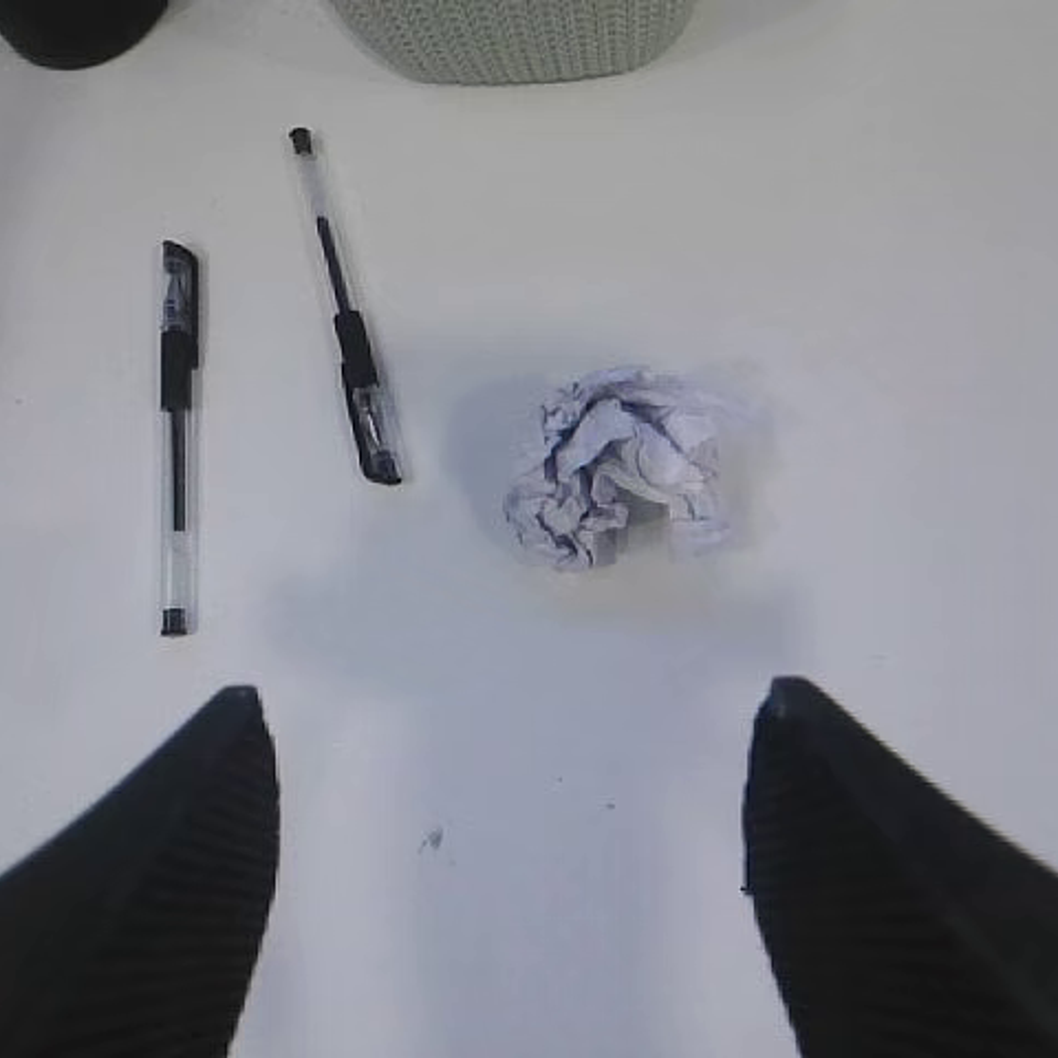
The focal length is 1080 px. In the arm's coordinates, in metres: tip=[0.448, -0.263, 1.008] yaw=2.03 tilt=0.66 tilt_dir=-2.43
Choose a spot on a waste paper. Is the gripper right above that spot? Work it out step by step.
Waste paper: pixel (618, 468)
Where the gripper would land: (623, 712)
Offset right in the image ~ 0.002 m
Offset up in the image ~ 0.070 m
Image right, in the arm's axes = (cos(yaw), sin(yaw)) = (cos(2.03), sin(2.03)) = (-0.443, 0.896)
Image up, in the arm's axes = (-sin(yaw), cos(yaw)) = (-0.896, -0.443)
Move = offset right * image right + offset up * image up = 0.002 * (-0.443, 0.896) + 0.070 * (-0.896, -0.443) = (-0.064, -0.029) m
New position = tip + move = (0.448, -0.263) + (-0.064, -0.029) = (0.384, -0.292) m
Length of the move = sqrt((-0.064)**2 + (-0.029)**2) = 0.070 m
Lined up (within 0.02 m)? 0.070 >= 0.02, so no
